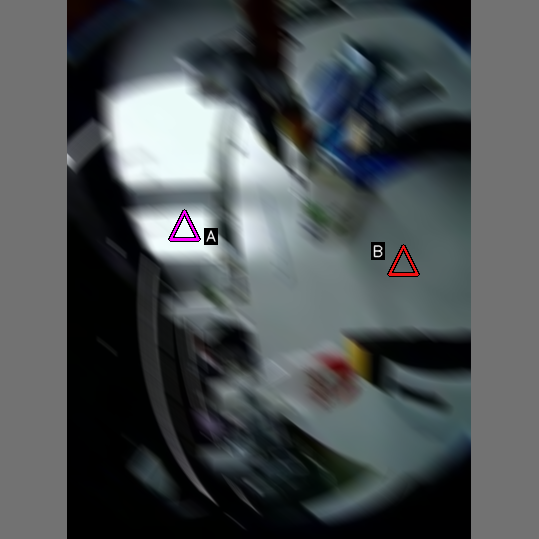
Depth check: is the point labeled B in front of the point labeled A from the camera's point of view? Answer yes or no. Yes
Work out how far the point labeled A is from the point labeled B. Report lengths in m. Approximately 3.86 metres
